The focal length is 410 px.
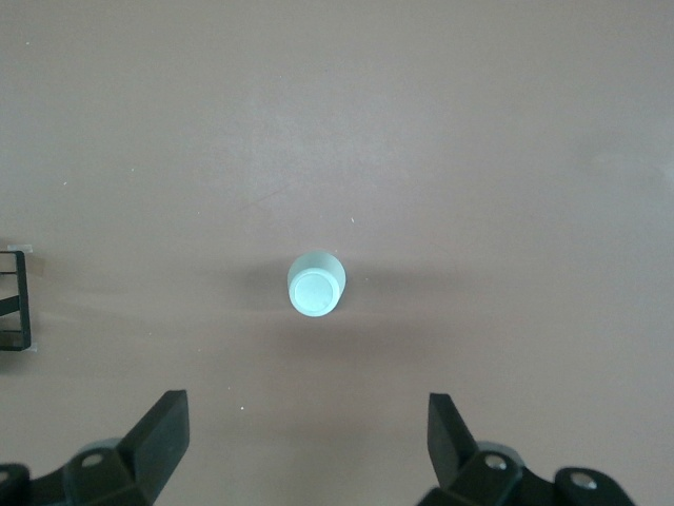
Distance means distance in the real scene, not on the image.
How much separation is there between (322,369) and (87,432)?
0.34 m

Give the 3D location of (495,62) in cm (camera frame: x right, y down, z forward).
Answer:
(19.5, -24.0, 50.6)

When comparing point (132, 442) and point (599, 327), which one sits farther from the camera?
point (599, 327)

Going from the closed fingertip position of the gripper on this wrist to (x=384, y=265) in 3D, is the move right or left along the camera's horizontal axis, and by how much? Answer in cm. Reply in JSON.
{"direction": "right", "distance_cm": 7.0}

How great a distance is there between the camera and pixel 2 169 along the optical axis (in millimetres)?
511

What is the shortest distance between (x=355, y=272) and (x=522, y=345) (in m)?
0.25

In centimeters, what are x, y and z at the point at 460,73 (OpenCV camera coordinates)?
(15.1, -22.7, 50.7)

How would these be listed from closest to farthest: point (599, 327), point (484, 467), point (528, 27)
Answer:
point (484, 467) < point (528, 27) < point (599, 327)

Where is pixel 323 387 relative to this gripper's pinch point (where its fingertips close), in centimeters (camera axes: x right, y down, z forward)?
(-1.1, 12.2, 39.2)

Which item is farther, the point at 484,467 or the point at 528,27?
the point at 528,27

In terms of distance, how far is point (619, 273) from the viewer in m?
0.54

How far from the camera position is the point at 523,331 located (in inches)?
21.71

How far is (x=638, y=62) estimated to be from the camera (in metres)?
0.51

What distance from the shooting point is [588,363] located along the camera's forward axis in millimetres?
559

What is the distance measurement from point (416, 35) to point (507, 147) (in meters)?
0.18

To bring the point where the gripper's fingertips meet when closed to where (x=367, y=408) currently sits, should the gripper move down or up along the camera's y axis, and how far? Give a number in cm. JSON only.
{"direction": "down", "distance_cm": 15.2}

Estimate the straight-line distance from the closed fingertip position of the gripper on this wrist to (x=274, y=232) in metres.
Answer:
0.38

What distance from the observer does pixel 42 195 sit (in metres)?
0.52

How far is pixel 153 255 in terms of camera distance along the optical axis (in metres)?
0.53

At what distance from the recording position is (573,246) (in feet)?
1.76

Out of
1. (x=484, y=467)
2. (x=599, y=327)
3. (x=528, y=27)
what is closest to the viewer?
(x=484, y=467)

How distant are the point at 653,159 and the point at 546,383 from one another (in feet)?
1.07

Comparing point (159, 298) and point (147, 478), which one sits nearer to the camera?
point (147, 478)

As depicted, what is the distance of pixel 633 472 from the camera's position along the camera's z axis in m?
0.58

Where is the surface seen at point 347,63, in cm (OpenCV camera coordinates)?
(0.9, -23.6, 50.3)

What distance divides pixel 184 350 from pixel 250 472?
7.80 inches

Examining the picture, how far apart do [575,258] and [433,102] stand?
0.917 ft
